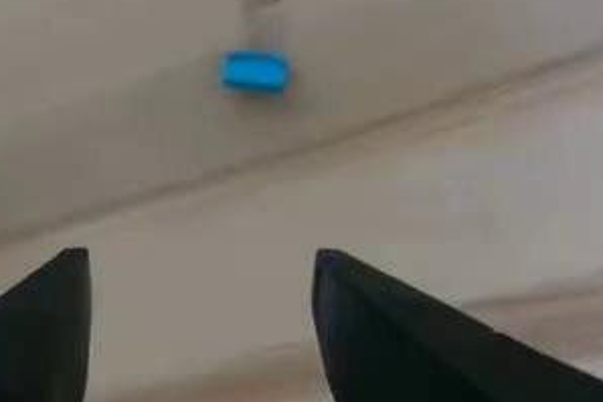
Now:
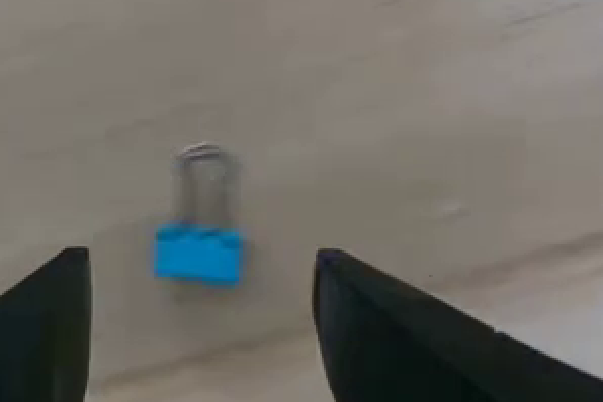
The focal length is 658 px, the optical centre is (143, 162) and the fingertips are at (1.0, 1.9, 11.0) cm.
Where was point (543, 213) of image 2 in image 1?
[529, 36]
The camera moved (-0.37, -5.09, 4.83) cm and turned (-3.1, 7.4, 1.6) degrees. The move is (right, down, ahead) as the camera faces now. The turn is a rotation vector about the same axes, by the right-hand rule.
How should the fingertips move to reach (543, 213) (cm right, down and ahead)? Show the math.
Same point in image 1: (529, 36)
Lens distortion: small
Without the rotation = (529, 36) rotated by (3.1, -7.4, -1.6) degrees = (422, -1)
Shift in y = -1 - 213 = -214 px
Pixels from centre = -1 - 162 = -163 px
Depth = (focal length × move down - pixels from centre × move ahead) / shift = (658 × (-5.09) - (-163) × 4.83) / (-214) = (-3349.22 - (-787.29)) / (-214) = -2561.93 / (-214) = 12.0 cm
Right of the camera = (x - centre x) × depth / focal length = (543 - 143) × 12.0 / 658 = 7.3 cm
Down from the camera = (y - centre y) × depth / focal length = (213 - 162) × 12.0 / 658 = 0.9 cm
From the fingertips = (right, down, depth) - fingertips = (7.3, 0.9, 12.0) - (1.0, 1.9, 11.0) = (6.3, -1.0, 1.0) cm
Is that point where the fingertips would close? no
